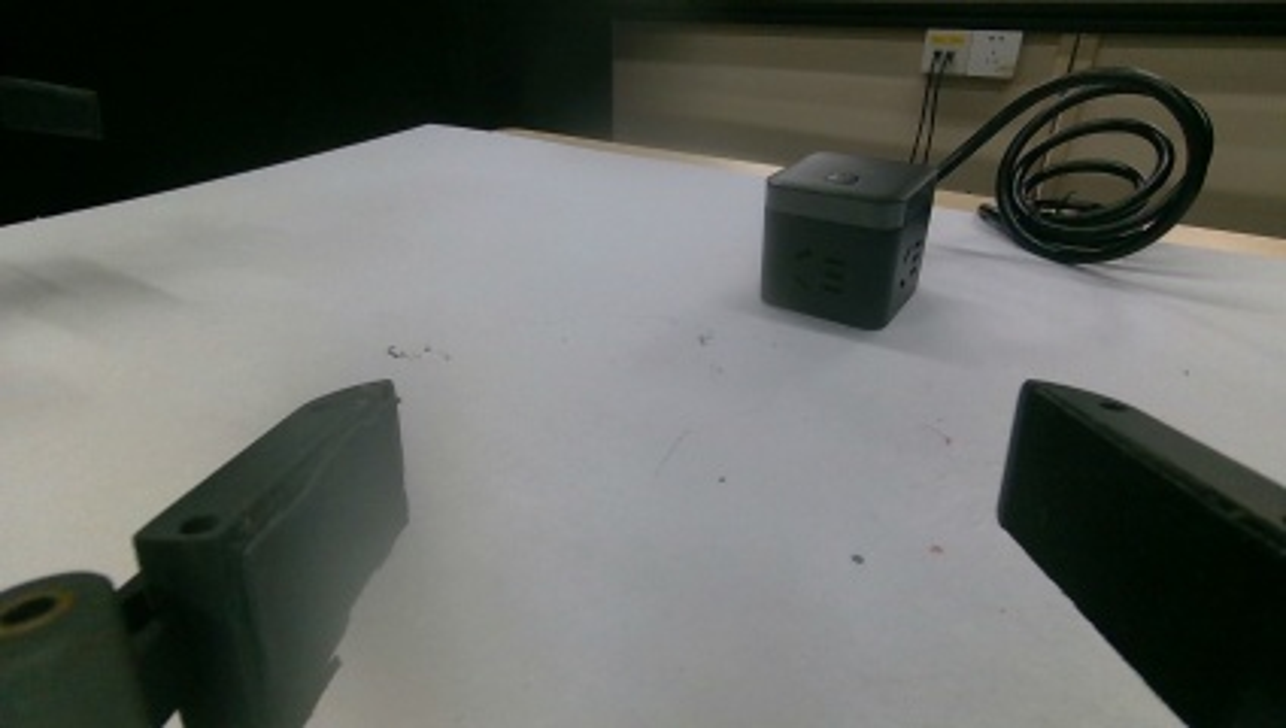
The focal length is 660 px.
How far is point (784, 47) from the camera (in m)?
1.462
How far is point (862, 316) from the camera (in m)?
0.277
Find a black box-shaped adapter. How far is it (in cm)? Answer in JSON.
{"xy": [850, 204], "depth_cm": 25.8}
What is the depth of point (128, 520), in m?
0.199
